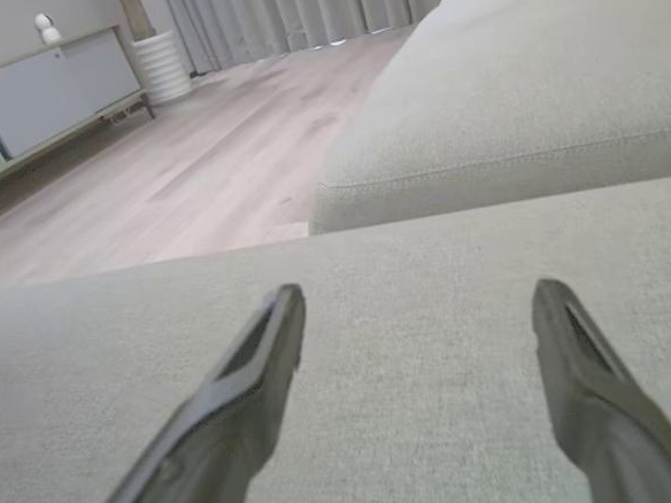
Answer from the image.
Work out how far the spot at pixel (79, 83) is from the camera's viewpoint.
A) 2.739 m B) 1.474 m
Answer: A
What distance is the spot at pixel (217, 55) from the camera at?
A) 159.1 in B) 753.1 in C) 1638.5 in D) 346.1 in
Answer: A
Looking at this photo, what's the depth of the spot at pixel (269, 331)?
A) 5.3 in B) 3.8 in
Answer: B
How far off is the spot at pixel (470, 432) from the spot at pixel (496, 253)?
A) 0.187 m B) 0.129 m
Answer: B
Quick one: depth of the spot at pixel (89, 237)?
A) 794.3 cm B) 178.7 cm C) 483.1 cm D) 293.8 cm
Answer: B
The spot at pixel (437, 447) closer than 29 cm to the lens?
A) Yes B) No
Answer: A
